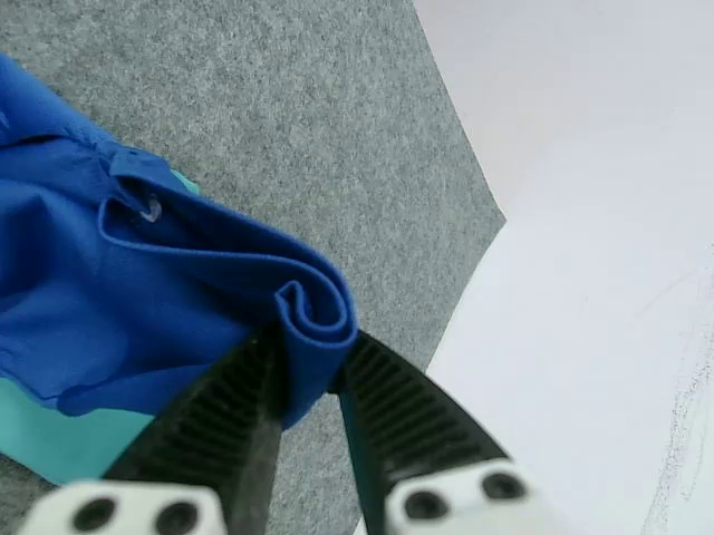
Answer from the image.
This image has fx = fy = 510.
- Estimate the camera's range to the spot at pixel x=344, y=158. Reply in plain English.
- Seen from the camera, the spot at pixel x=344, y=158 lies at a depth of 37.9 cm.
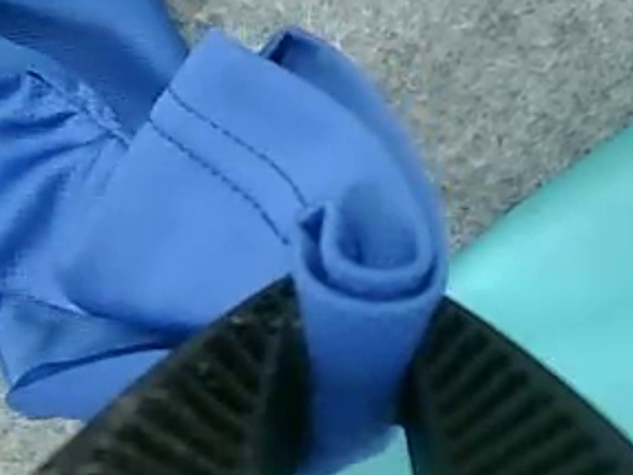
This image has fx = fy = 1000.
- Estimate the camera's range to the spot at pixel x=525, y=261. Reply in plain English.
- Seen from the camera, the spot at pixel x=525, y=261 lies at a depth of 22.6 cm.
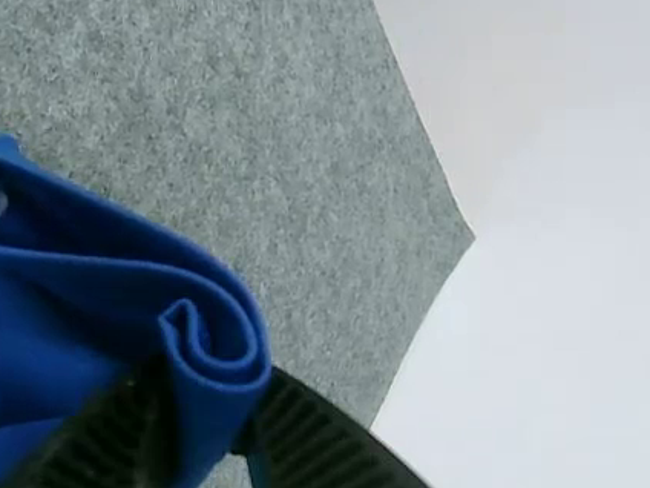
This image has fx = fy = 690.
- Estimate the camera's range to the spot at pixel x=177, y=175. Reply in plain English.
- Seen from the camera, the spot at pixel x=177, y=175 lies at a depth of 34.0 cm.
